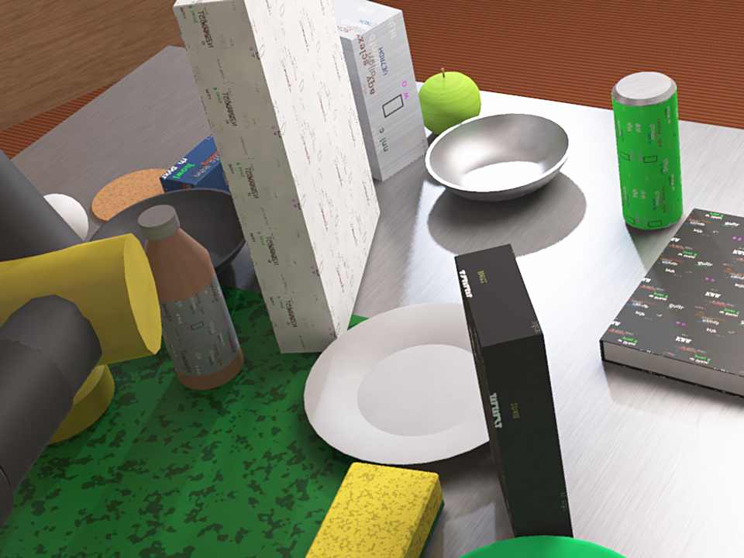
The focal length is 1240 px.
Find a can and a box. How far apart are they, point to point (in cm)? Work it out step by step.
Can: pixel (648, 150), depth ≈ 104.3 cm
Box: pixel (514, 391), depth ≈ 75.0 cm
Gap in the image plane ≈ 22.8 cm
Depth gap = 104.3 − 75.0 = 29.3 cm
Total distance = √(gap in the image plane² + depth gap²) = √(22.8² + 29.3²) = 37.1 cm
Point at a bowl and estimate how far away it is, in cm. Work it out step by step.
Pixel: (499, 155)
Opposite edges: (428, 169), (571, 143)
Apparent span = √((571 − 428)² + (169 − 143)²) = 145 px
Physical span ≈ 13.9 cm
Distance = focal length × physical span ÷ apparent span = 1240 × 13.9 ÷ 145 = 118.9 cm
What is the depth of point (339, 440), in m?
0.94
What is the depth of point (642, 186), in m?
1.07
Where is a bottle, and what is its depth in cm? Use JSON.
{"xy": [190, 303], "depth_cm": 98.7}
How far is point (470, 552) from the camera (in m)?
0.82
